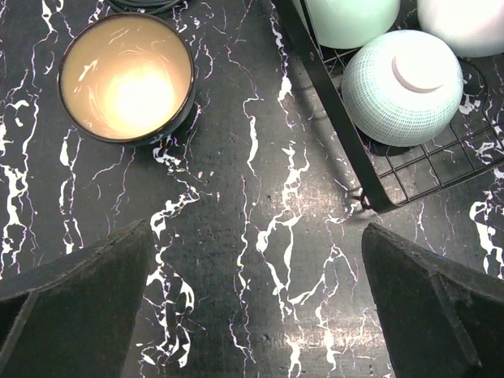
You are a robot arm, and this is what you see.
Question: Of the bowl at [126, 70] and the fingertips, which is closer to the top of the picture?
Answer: the bowl at [126, 70]

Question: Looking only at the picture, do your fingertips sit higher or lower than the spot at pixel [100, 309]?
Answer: higher

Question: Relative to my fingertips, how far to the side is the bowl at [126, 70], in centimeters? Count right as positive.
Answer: -11.8

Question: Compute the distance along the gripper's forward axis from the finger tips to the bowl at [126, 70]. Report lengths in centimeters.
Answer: 19.6

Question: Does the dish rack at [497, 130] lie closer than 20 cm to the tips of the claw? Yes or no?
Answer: no

